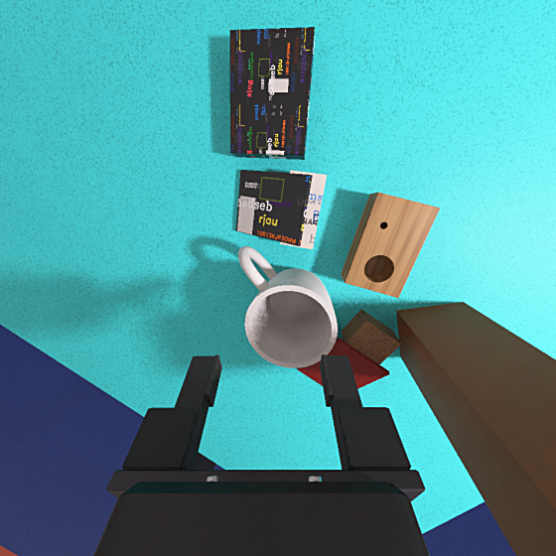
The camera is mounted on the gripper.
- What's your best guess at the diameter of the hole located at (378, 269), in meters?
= 0.026
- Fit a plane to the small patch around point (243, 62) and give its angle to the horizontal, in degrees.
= 0
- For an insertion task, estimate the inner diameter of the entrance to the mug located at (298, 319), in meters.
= 0.071
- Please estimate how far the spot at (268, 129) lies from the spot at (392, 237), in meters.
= 0.145
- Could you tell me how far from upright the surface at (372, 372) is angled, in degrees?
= 70
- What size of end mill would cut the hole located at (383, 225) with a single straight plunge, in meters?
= 0.006
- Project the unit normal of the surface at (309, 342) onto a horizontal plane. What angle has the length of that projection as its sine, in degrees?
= 87
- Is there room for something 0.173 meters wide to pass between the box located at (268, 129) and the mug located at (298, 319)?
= No.
